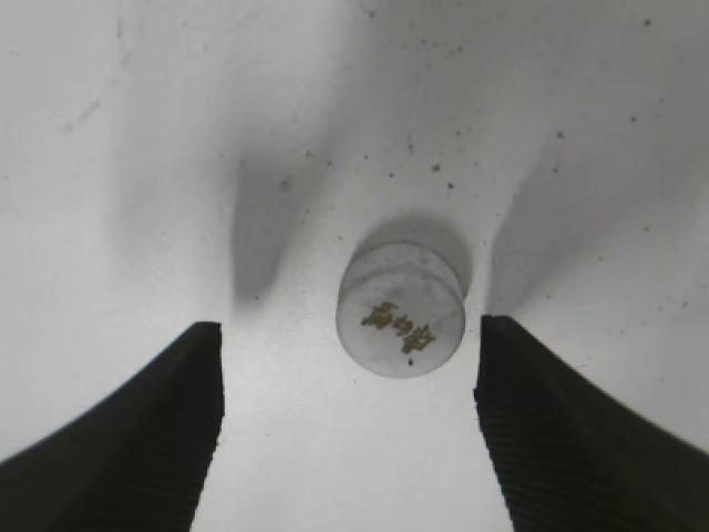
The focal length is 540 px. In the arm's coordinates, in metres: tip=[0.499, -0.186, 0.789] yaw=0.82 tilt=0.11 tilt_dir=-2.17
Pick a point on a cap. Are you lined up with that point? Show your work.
Cap: pixel (399, 310)
Spot straight below the gripper: (352, 360)
Offset right in the picture ≈ 0.010 m
Offset up in the picture ≈ 0.015 m
Picture right, in the arm's axes = (cos(yaw), sin(yaw)) = (cos(0.82), sin(0.82)) = (0.682, 0.731)
Picture up, in the arm's axes = (-sin(yaw), cos(yaw)) = (-0.731, 0.682)
Move = offset right × picture right + offset up × picture up = 0.010 × (0.682, 0.731) + 0.015 × (-0.731, 0.682) = (-0.004, 0.018) m
Goal = tip + move = (0.499, -0.186) + (-0.004, 0.018) = (0.495, -0.168) m
Distance to move = √((-0.004)² + 0.018²) = 0.018 m
Lined up (within 0.02 m)? 0.018 < 0.02, so yes
